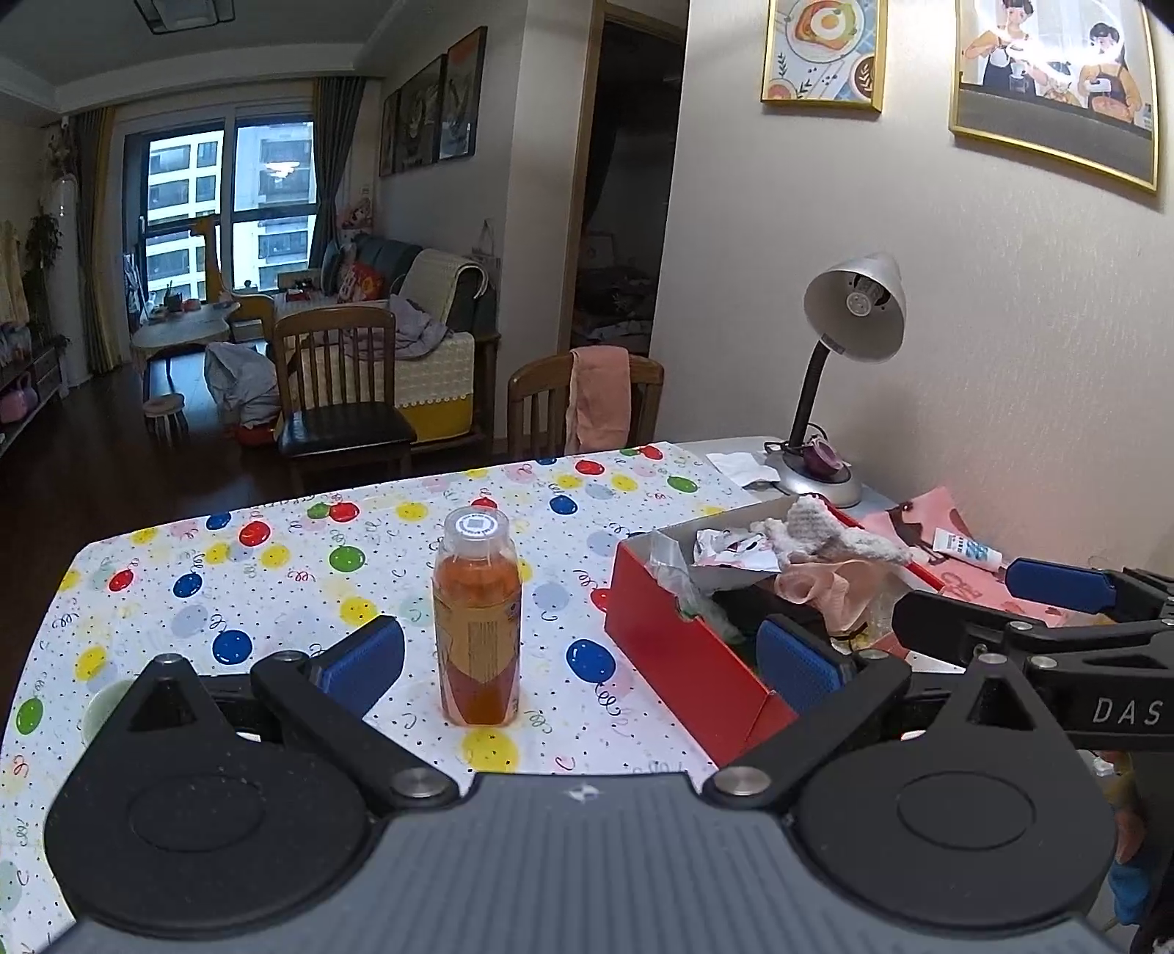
[request] Now find how far the small white tube at column 965, row 549 is from the pink cloth at column 822, row 591.
[A] 24.8 inches
[B] 16.6 inches
[reply] B
[request] which is nearer, the orange drink bottle or the silver desk lamp
[A] the orange drink bottle
[B] the silver desk lamp
[reply] A
[request] How much is the width of the orange drink bottle?
[A] 2.4 inches
[B] 6.3 inches
[C] 10.3 inches
[D] 3.9 inches
[reply] A
[request] Camera distance of the small white tube?
[A] 55.3 inches
[B] 27.1 inches
[reply] B
[request] Depth check: which is nearer the camera, the balloon-print tablecloth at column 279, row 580 or the red box?
[A] the red box
[B] the balloon-print tablecloth
[reply] A
